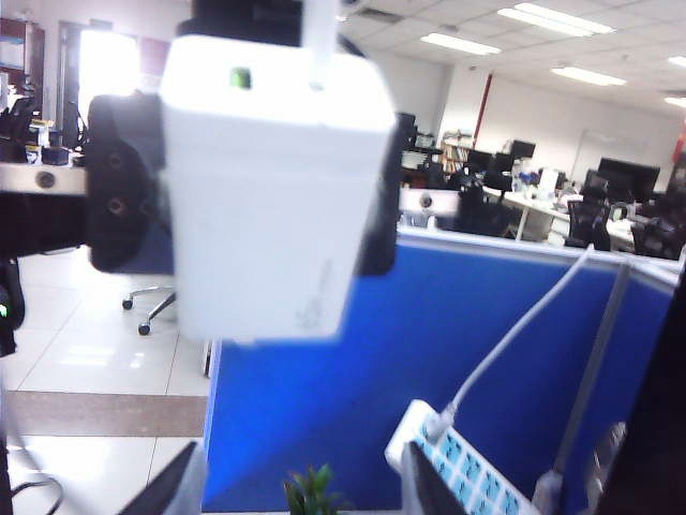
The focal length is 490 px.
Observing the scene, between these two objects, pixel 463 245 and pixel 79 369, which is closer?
pixel 463 245

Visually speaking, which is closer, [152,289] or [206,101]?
[206,101]

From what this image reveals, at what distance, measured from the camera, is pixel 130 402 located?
2167mm

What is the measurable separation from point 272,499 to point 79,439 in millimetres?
1541

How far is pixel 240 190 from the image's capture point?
93 mm

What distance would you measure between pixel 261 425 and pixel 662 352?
0.508 m

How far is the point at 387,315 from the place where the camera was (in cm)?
69.2

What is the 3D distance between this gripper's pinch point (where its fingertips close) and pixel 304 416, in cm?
64.6

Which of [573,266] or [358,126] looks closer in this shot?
[358,126]

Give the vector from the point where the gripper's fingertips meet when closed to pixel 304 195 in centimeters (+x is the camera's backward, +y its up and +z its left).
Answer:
(-0.1, 4.9, 0.0)

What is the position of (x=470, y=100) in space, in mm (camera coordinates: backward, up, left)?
(-5797, 1843, -1433)

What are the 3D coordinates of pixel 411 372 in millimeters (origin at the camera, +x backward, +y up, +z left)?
(-728, -175, -92)

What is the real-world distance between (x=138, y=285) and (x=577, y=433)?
123.60 inches

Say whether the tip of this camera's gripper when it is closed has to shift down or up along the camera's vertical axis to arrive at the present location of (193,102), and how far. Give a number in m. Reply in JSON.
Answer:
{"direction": "up", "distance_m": 0.063}

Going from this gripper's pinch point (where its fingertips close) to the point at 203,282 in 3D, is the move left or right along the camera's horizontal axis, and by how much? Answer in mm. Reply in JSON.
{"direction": "left", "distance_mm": 23}

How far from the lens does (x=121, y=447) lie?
190.2 cm

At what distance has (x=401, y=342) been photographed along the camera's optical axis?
71.0cm

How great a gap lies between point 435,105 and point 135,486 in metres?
5.293

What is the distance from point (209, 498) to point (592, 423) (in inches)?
23.99

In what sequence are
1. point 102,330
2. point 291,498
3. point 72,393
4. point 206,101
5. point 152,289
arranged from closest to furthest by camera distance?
point 206,101 → point 291,498 → point 72,393 → point 102,330 → point 152,289

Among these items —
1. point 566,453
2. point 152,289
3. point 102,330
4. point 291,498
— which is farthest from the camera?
point 152,289

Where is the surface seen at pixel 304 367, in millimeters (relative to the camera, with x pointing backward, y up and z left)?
(-686, -157, 62)

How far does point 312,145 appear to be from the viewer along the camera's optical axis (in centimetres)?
9.0

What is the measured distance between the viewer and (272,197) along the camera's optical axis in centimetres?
9.5

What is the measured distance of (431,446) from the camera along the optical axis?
694mm

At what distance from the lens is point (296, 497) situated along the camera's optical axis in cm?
52.6

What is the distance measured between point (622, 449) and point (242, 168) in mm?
600
